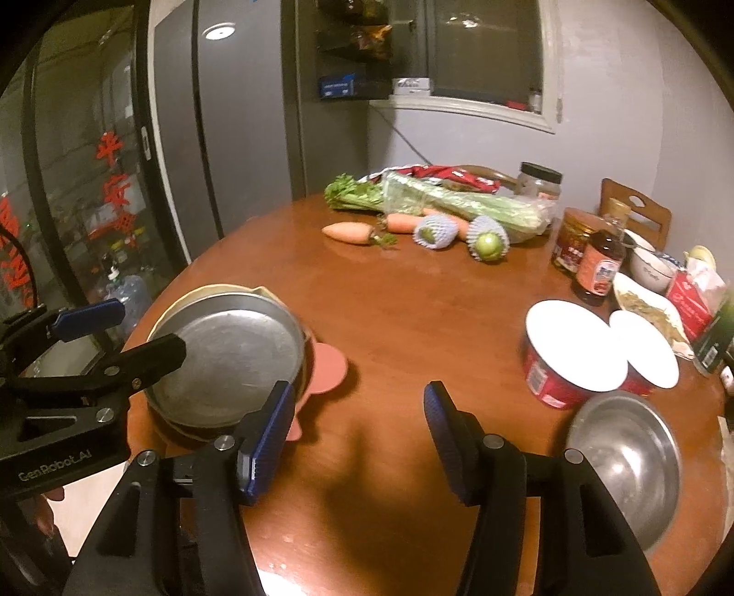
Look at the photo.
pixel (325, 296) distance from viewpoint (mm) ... 325
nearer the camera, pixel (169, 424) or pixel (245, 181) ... pixel (169, 424)
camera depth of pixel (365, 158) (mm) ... 1326
